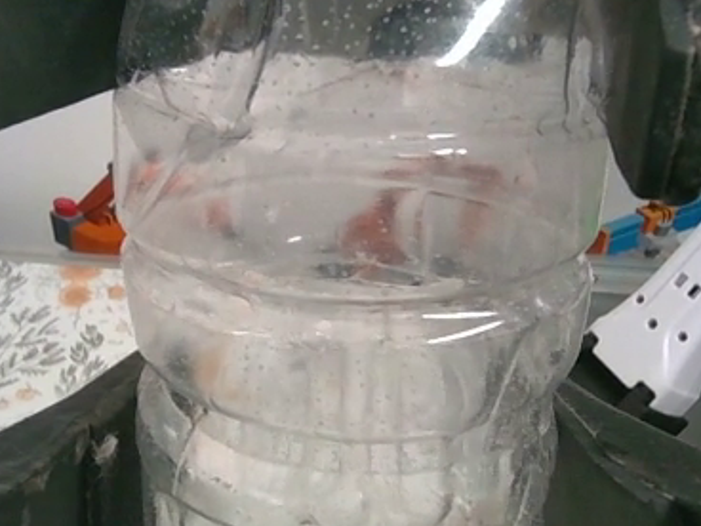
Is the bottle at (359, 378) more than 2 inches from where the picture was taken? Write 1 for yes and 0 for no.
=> 1
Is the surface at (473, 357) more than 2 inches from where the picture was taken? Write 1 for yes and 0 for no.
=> 1
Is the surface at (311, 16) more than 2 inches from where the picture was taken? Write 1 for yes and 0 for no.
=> 1
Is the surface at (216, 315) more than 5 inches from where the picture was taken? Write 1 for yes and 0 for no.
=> 0
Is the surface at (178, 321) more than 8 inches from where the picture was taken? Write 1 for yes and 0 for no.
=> 0
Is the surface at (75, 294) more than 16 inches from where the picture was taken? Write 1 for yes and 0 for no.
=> 1
